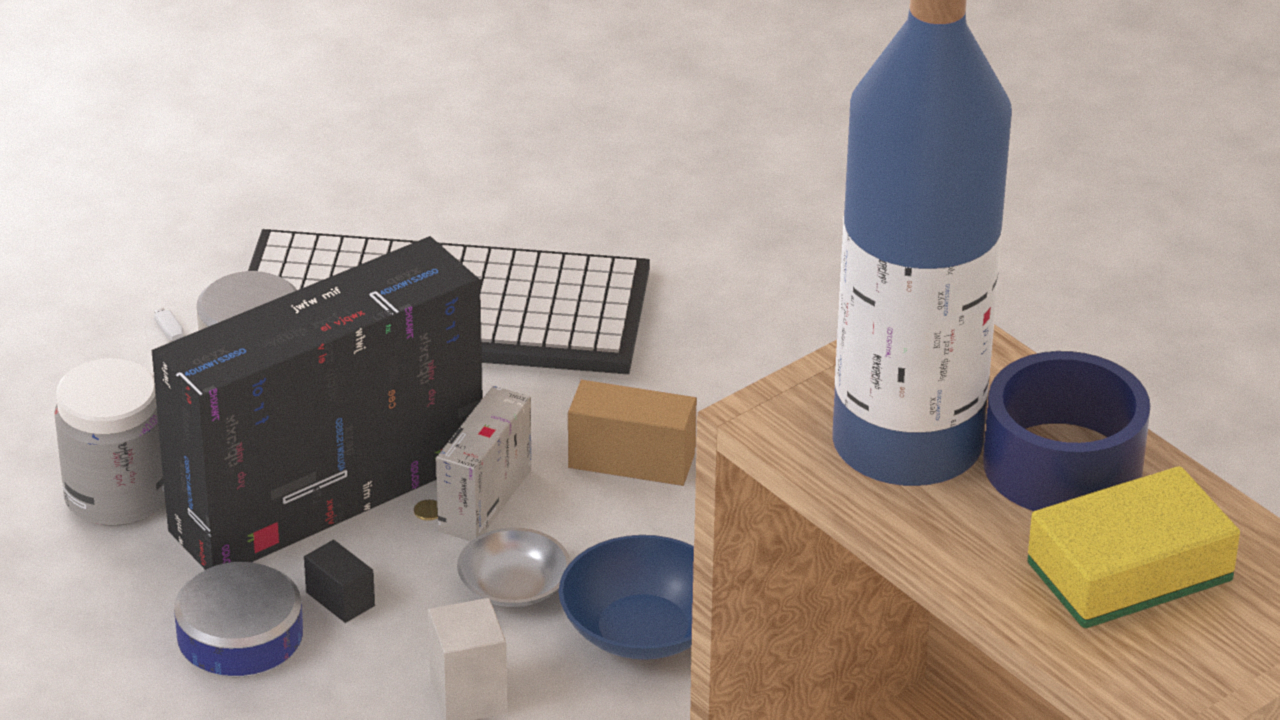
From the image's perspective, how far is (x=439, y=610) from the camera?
2422 mm

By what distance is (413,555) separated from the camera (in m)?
2.56

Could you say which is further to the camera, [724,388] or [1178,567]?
[724,388]

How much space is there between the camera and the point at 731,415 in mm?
2163

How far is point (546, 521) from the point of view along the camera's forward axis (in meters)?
2.59

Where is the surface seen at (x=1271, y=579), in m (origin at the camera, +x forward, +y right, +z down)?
(2.054, 0.351, 0.122)

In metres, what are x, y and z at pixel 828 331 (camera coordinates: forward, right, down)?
(2.768, 0.141, -0.021)

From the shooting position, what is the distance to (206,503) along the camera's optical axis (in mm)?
2500

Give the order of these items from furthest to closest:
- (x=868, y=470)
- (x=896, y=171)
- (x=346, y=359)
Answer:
1. (x=346, y=359)
2. (x=868, y=470)
3. (x=896, y=171)

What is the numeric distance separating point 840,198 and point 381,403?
0.51 m

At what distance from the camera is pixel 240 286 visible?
8.606 ft

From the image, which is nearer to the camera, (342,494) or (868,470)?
(868,470)

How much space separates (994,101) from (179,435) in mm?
741

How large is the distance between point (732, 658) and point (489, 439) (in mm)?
342

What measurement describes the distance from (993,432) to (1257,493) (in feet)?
1.91

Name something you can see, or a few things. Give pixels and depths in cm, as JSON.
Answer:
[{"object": "block", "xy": [339, 581], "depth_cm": 248.9}]

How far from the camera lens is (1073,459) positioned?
2.07 metres

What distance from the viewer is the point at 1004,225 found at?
2.88 m
